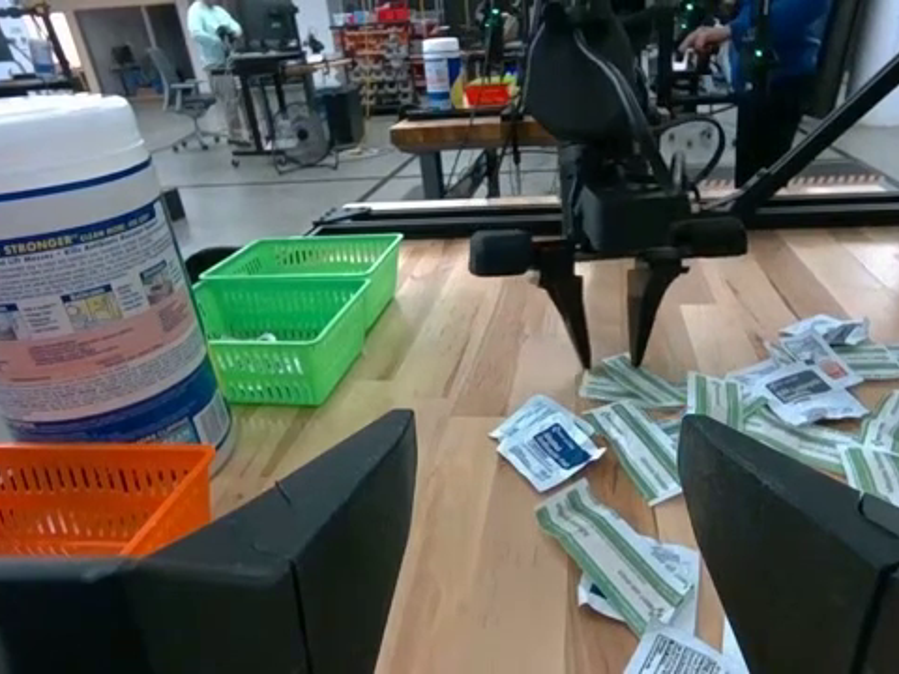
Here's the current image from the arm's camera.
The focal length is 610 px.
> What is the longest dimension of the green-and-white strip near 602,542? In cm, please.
8.5cm
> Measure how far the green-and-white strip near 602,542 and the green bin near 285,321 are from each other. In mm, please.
348mm
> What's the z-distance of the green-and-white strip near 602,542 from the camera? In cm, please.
30.0cm
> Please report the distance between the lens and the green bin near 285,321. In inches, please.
20.7in
